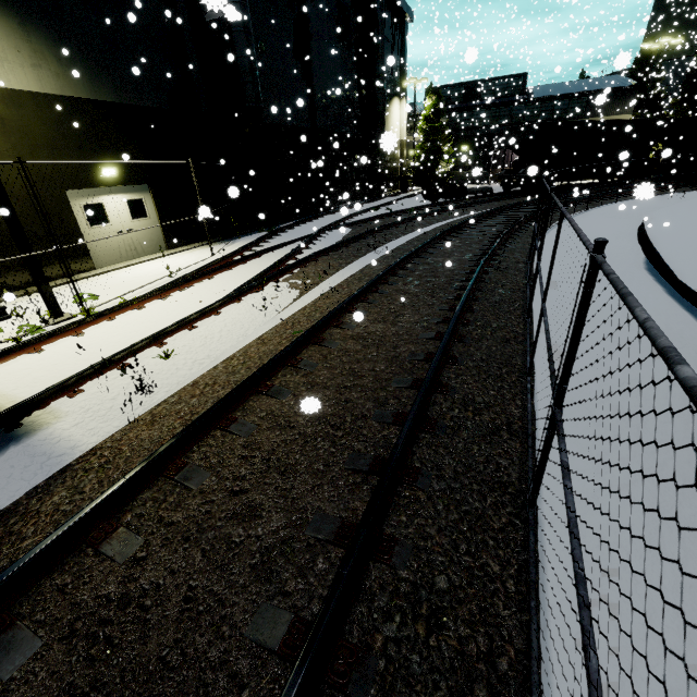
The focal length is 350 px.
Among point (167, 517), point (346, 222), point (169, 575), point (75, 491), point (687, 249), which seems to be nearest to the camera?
point (169, 575)

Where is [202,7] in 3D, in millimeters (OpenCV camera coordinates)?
(-5966, -13907, 14195)

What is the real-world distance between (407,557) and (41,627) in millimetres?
2412

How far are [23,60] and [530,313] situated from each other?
14528 millimetres

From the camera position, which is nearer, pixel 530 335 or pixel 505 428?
pixel 505 428

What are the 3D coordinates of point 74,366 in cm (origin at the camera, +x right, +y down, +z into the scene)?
(-423, 28, 538)

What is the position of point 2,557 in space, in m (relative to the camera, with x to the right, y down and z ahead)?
(-2.66, 1.60, 2.68)

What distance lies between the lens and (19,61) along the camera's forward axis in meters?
9.42

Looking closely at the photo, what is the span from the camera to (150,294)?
316 inches

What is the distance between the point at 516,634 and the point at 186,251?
617 inches

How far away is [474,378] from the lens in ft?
14.7

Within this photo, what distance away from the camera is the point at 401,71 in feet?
117

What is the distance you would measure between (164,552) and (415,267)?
8.37 meters

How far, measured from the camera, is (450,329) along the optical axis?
208 inches

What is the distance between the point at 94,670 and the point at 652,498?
4166 mm

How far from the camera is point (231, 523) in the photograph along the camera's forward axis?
2.82 meters

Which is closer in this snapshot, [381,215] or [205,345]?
[205,345]

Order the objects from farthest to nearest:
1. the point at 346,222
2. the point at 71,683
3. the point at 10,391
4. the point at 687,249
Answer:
1. the point at 346,222
2. the point at 687,249
3. the point at 10,391
4. the point at 71,683

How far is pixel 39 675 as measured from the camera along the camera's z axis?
79.3 inches

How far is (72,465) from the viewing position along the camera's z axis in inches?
144

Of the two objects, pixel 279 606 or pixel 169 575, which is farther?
pixel 169 575

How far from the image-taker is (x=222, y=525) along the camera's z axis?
111 inches

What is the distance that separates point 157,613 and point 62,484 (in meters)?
1.95
